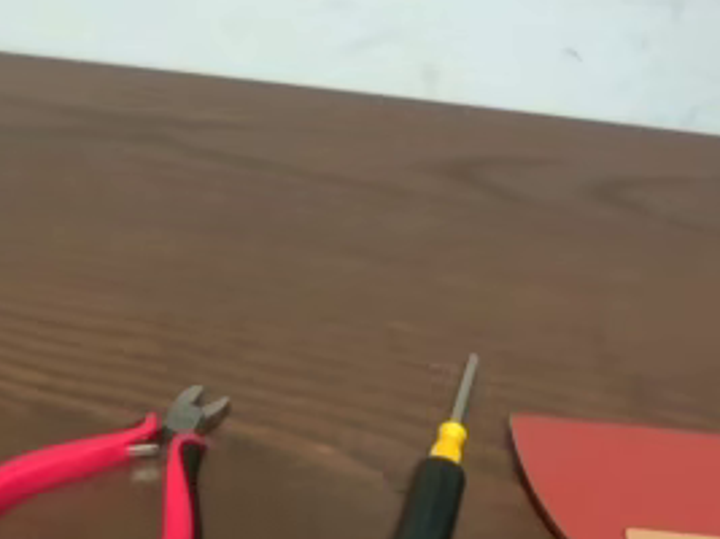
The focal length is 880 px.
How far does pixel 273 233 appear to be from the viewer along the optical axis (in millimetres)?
456

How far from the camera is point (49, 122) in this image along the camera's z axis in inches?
21.66

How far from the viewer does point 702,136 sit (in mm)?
580

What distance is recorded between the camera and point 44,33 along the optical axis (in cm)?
62.8

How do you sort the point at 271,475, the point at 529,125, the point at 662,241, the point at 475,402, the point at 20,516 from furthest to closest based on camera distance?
the point at 529,125, the point at 662,241, the point at 475,402, the point at 271,475, the point at 20,516

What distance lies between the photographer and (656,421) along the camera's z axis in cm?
35.4

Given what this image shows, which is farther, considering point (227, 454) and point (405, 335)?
point (405, 335)

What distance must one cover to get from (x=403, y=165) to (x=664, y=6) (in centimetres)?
18.9

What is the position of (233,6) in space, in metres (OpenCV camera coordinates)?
(-0.087, -0.178, 0.592)

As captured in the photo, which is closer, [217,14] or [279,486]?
[279,486]

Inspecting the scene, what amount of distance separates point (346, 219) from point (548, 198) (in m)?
0.12

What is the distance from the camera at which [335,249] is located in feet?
1.47

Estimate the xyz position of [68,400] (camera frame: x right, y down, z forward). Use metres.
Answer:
(-0.116, 0.052, 0.341)

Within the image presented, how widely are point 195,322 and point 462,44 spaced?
0.29 meters

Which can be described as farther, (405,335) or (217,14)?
(217,14)

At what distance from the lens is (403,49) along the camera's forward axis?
23.18 inches

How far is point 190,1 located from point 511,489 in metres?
0.42

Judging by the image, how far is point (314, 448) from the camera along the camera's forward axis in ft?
1.07

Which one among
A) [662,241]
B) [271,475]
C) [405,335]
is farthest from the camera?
[662,241]

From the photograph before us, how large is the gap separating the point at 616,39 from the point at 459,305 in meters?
0.25

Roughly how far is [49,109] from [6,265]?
0.19 meters

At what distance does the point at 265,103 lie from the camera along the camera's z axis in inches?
23.19

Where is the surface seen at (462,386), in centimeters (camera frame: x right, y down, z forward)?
(4.1, 4.8, 36.2)
